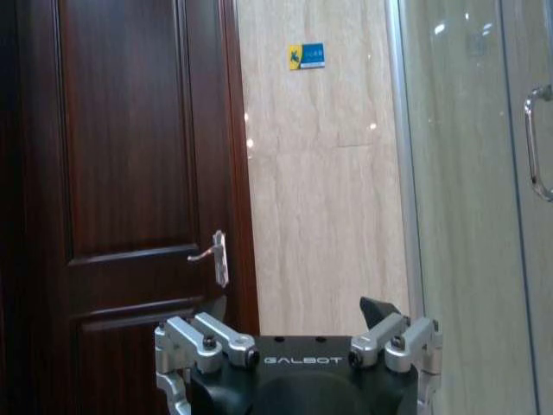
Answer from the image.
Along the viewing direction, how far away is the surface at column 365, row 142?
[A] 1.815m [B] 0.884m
B
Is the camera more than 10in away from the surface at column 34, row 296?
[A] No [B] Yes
B
